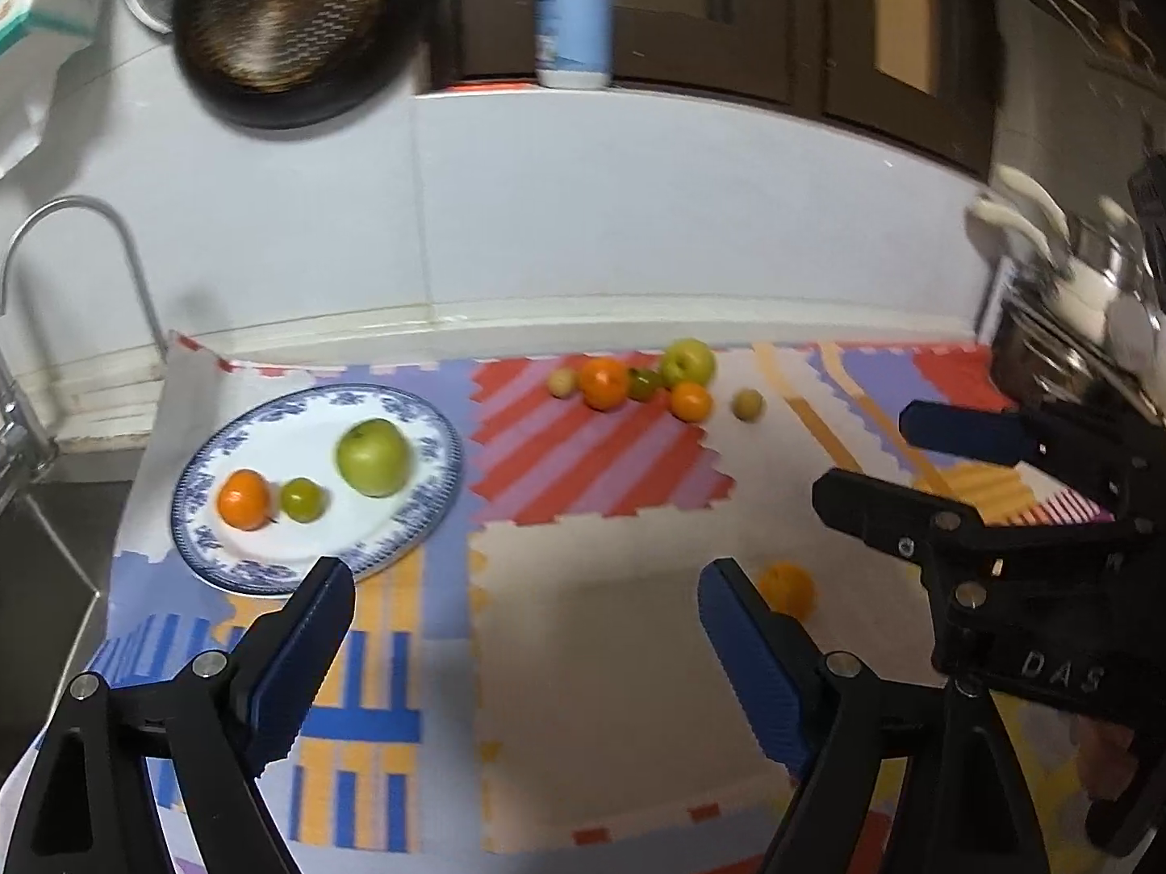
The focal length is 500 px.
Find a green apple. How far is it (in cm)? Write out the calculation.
Location: (372, 457)
Edges: (349, 431), (402, 489)
Apparent size = √((402 − 349)² + (489 − 431)²) = 79 px
True size ≈ 5.0 cm
Depth = focal length × true size / apparent size = 500 × 5.0 / 79 = 31.6 cm
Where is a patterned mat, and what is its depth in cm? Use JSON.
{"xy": [597, 689], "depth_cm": 21.2}
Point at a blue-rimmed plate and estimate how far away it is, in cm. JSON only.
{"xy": [444, 479], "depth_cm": 31.3}
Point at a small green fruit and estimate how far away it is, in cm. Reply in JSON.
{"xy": [302, 499], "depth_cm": 28.8}
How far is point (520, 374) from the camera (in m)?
0.431
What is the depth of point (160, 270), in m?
0.364
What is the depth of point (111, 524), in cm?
31.6
